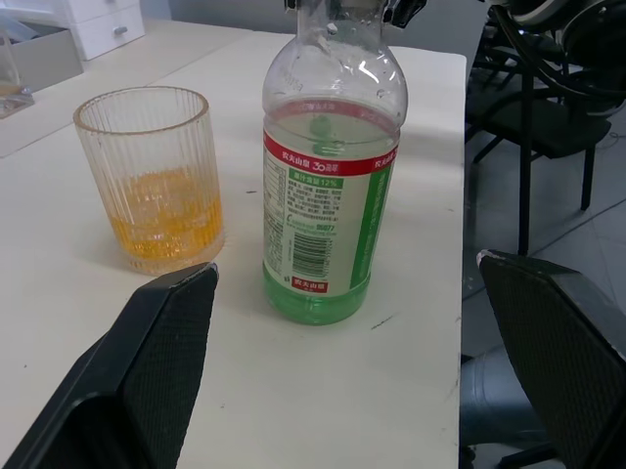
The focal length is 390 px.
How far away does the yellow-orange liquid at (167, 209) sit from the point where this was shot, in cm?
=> ~21.9cm
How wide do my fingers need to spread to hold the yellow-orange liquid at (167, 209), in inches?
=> ~2.5in
